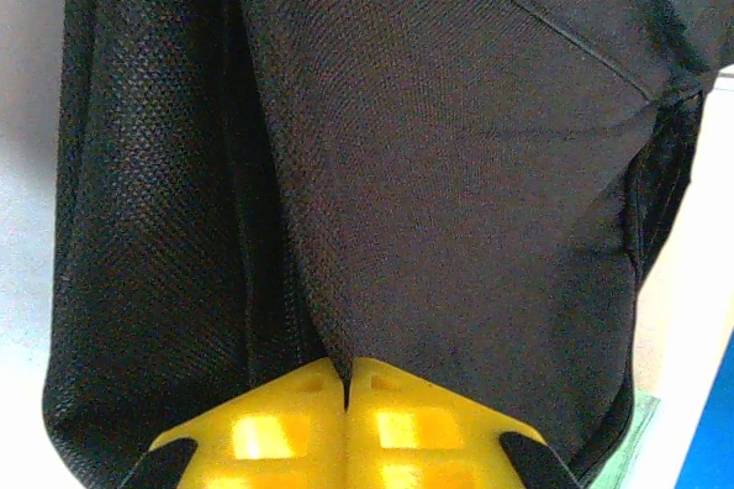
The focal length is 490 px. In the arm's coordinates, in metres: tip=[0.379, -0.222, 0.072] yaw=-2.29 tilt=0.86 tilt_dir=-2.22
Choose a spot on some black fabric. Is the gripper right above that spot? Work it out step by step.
Black fabric: at (392, 136)
Where the gripper would land: (286, 346)
Offset right in the image ≈ 0.052 m
Offset up in the image ≈ 0.033 m
Image right, in the arm's axes = (cos(yaw), sin(yaw)) = (cos(-2.29), sin(-2.29)) = (-0.659, -0.752)
Image up, in the arm's axes = (-sin(yaw), cos(yaw)) = (0.752, -0.659)
Move = offset right × image right + offset up × image up = 0.052 × (-0.659, -0.752) + 0.033 × (0.752, -0.659) = (-0.009, -0.061) m
New position = tip + move = (0.379, -0.222) + (-0.009, -0.061) = (0.370, -0.283) m
Distance to move = √((-0.009)² + (-0.061)²) = 0.062 m
Lined up (within 0.02 m)? 0.062 ≥ 0.02, so no
